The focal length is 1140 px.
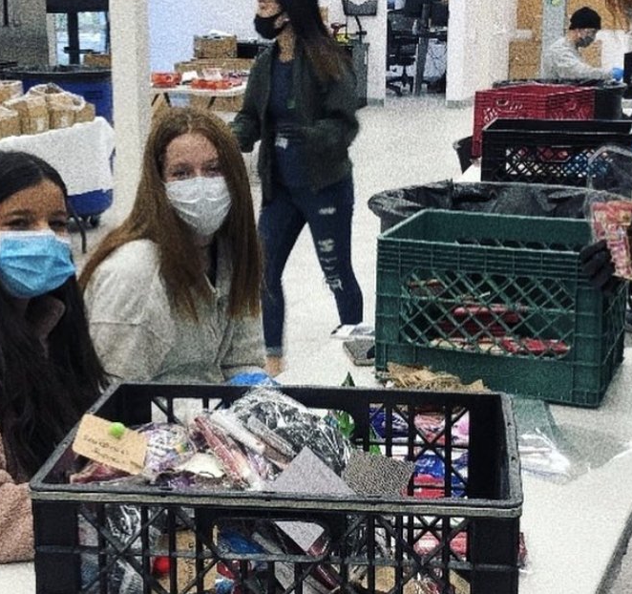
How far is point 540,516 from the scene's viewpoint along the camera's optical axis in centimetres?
157

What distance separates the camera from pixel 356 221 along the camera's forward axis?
7.31 meters

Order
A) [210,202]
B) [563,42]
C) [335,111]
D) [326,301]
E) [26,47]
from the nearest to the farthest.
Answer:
[210,202] → [335,111] → [326,301] → [563,42] → [26,47]

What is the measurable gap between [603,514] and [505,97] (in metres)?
2.69

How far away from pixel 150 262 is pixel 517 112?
224cm

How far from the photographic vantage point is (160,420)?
4.55 feet

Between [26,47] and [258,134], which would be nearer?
[258,134]

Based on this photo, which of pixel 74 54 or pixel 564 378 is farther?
pixel 74 54

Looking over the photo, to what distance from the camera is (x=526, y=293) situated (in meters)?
1.91

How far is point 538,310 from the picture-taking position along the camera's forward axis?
1.89 meters

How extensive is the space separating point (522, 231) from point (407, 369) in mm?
379

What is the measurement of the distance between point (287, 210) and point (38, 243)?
2.61 m

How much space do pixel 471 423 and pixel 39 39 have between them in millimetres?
9142

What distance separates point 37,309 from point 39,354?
5.4 inches

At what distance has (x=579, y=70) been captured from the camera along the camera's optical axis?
6816 millimetres

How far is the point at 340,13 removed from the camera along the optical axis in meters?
13.6

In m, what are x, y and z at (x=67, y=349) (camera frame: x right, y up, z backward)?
(-0.39, -0.08, -1.82)

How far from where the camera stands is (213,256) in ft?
7.63

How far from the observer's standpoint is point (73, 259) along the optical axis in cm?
180

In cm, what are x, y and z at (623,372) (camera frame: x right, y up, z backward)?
(59, -15, -217)

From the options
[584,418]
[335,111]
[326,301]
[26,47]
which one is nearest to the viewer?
[584,418]

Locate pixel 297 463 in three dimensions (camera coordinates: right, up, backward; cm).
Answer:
(-2, -15, -105)

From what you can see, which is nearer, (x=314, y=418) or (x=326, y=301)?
(x=314, y=418)
